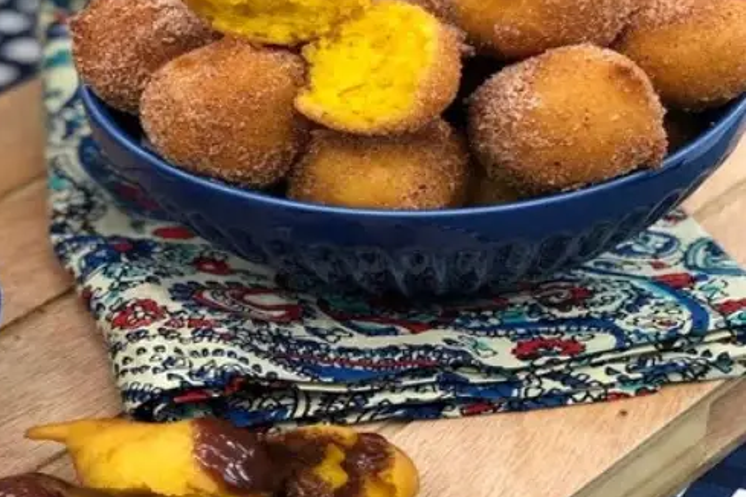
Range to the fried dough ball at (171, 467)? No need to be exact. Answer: 514 mm
